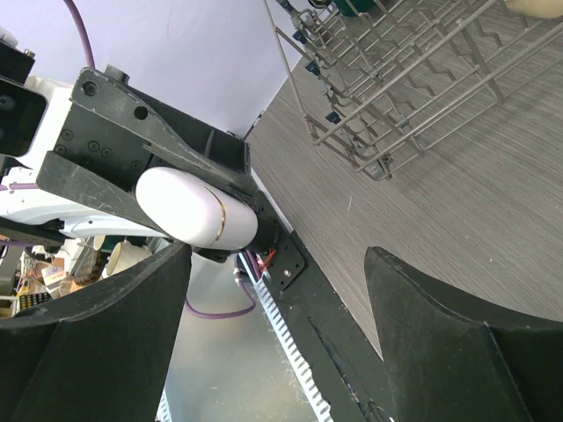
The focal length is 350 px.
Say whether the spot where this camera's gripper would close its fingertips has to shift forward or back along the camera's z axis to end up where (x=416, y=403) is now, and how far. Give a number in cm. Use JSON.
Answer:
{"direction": "back", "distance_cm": 5.8}

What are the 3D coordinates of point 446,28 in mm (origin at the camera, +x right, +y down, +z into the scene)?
(217, -241, 452)

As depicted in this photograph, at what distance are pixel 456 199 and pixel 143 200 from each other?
0.362m

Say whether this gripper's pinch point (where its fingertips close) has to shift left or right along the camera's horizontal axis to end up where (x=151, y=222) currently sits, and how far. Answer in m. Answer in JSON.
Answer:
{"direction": "left", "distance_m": 0.066}

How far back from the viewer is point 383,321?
122mm

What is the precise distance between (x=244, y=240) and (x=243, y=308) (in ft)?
1.608

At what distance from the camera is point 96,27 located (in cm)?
55.6

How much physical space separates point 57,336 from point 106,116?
0.152 meters

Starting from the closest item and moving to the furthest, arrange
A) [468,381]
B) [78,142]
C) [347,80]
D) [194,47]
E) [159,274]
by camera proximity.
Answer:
[468,381], [159,274], [78,142], [347,80], [194,47]

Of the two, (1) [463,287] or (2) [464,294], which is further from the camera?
(1) [463,287]

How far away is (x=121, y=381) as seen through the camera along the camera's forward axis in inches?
3.42

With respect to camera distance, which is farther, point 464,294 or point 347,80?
point 347,80

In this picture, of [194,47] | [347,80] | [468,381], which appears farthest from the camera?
[194,47]

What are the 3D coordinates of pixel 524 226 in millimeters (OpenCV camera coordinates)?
(244, 16, 344)

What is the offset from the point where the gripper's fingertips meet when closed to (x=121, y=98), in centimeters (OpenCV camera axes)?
(-8.4, -7.8, 3.4)

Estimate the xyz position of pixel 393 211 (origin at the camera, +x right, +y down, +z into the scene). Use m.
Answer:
(0.145, 0.001, 0.451)

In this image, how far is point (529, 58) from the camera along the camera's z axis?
1.238 ft

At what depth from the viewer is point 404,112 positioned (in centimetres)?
47.5

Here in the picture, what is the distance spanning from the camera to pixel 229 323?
0.627 m

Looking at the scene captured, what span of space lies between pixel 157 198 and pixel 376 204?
1.236 ft

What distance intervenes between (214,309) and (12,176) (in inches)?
15.71

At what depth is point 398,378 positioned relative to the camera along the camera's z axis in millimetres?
105

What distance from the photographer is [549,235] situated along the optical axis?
328 mm

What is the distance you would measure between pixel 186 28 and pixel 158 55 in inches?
2.74

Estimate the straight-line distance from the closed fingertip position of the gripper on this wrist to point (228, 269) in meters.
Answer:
0.537

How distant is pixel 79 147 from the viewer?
0.200 meters

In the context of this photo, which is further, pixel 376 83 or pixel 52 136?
pixel 376 83
